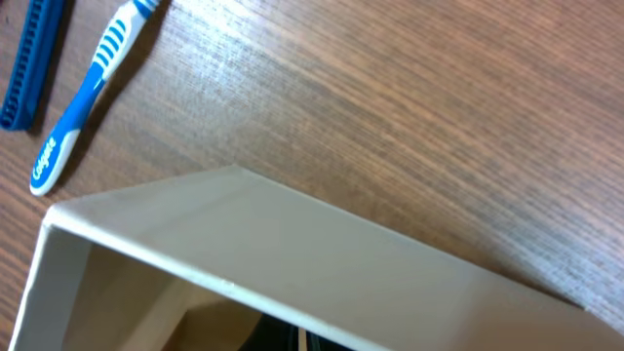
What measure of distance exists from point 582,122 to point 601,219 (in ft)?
0.15

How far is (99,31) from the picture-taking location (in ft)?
0.54

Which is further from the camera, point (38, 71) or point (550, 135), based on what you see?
point (38, 71)

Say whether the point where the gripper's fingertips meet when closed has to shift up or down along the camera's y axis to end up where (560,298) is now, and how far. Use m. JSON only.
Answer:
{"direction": "down", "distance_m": 0.024}

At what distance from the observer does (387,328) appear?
0.06 metres

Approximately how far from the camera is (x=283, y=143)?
6.25 inches

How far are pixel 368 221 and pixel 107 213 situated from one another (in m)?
0.12

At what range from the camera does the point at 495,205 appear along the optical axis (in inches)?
5.85

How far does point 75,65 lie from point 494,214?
0.23 meters

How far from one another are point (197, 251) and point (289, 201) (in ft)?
0.23

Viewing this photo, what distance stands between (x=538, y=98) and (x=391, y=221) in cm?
8.7

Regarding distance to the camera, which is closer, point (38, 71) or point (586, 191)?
point (586, 191)

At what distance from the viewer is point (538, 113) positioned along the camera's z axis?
0.14 metres

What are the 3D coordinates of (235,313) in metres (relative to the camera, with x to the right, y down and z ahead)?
(-0.040, 0.075, 0.171)

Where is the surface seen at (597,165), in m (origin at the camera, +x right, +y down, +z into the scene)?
(0.130, -0.004, 0.141)

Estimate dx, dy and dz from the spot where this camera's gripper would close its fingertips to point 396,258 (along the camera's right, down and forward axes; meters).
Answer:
(0.031, -0.005, 0.017)

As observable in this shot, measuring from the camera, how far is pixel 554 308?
5.10 inches

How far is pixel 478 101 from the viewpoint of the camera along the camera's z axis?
0.476ft

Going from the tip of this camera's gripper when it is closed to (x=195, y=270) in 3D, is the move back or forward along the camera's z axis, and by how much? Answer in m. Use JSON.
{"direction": "back", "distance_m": 0.035}

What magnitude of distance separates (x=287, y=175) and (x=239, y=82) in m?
0.05

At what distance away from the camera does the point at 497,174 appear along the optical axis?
14.7cm

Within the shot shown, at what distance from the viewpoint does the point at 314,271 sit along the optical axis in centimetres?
7.7

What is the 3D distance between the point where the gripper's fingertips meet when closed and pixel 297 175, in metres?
0.07

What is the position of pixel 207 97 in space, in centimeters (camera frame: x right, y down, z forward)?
(-5.2, -3.9, 16.1)
